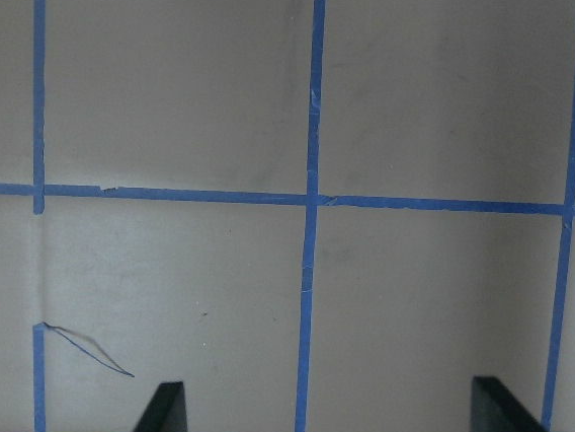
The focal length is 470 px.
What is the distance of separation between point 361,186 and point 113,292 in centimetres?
24.8

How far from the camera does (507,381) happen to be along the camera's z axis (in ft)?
1.474

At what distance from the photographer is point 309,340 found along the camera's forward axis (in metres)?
0.442

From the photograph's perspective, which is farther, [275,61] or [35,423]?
[35,423]

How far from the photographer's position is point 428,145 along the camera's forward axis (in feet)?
1.399

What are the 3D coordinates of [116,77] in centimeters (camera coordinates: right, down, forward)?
(-15.0, -12.2, 41.7)

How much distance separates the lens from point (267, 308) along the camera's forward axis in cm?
43.9

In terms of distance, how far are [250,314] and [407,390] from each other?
0.549 ft

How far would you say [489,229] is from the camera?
17.11 inches

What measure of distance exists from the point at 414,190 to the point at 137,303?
0.276 meters

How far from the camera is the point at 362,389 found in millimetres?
448

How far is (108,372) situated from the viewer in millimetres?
443

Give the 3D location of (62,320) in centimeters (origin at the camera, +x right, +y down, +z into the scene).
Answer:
(-20.9, 9.7, 43.8)

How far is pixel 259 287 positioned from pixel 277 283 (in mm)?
17

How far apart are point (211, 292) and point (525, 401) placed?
321 mm

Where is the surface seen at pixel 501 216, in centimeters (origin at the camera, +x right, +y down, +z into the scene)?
(19.8, 0.0, 43.3)

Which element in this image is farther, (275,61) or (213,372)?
(213,372)

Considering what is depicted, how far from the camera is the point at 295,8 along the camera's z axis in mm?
413

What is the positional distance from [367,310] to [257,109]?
211 millimetres

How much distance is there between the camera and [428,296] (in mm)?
440
